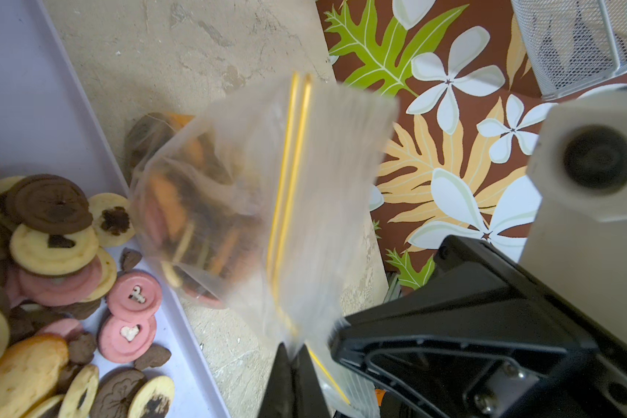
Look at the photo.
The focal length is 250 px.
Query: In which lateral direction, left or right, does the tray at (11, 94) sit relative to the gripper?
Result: left
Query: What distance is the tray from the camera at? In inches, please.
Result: 5.1
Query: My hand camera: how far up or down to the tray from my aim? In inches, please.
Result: up 3.3
